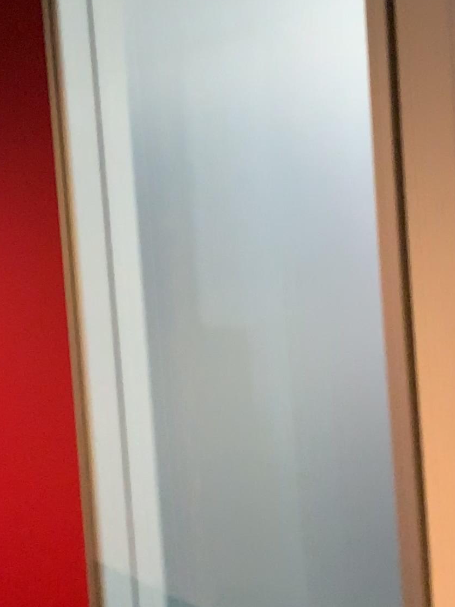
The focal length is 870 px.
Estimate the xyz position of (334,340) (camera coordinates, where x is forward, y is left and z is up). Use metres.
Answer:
(0.78, -0.10, -0.03)

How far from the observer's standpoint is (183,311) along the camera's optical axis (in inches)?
41.2

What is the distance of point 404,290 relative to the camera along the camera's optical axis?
67 centimetres

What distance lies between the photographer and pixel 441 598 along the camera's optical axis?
69cm

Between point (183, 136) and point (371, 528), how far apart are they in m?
0.51

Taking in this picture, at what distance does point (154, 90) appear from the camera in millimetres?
1023

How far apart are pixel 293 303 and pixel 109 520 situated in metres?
0.38

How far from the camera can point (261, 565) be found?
999mm

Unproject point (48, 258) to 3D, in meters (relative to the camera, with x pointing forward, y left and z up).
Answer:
(1.04, 0.22, 0.05)

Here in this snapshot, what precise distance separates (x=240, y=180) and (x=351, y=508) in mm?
351

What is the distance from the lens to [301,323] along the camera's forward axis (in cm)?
86

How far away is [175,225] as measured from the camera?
104 cm

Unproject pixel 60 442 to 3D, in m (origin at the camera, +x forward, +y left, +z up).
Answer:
(1.06, 0.20, -0.17)

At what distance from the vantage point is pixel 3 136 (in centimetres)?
108

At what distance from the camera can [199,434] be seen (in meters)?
1.06
